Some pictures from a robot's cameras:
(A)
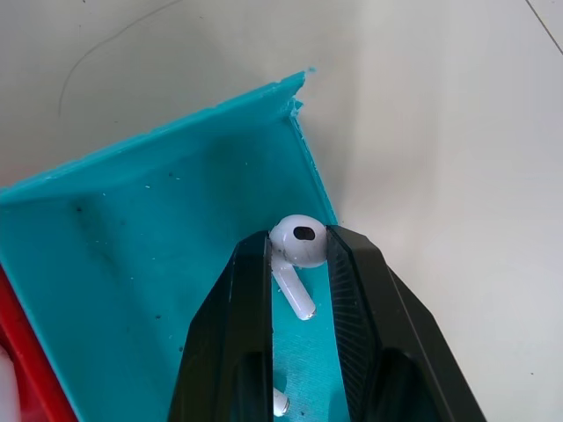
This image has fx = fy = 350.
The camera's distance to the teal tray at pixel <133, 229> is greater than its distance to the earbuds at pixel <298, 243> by 2.2 cm.
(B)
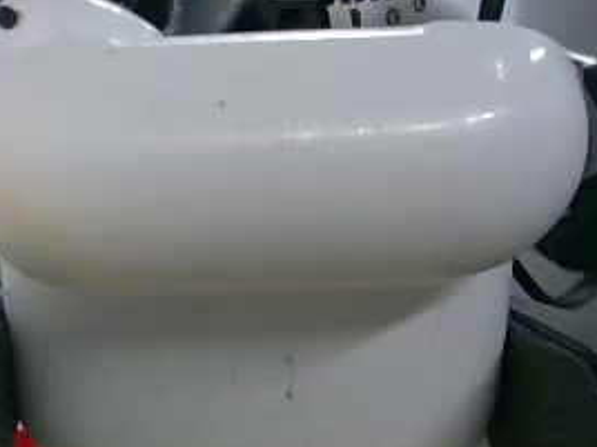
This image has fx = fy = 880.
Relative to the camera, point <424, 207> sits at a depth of 7.2 cm.
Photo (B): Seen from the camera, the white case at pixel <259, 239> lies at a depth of 7.2 cm.
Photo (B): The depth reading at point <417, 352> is 8.4 cm.
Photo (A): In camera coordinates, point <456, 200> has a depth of 13.6 cm.
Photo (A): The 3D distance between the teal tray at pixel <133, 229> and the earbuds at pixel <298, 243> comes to 6.0 cm.
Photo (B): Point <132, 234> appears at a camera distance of 7.1 cm.
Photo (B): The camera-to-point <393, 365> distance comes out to 8.4 cm.
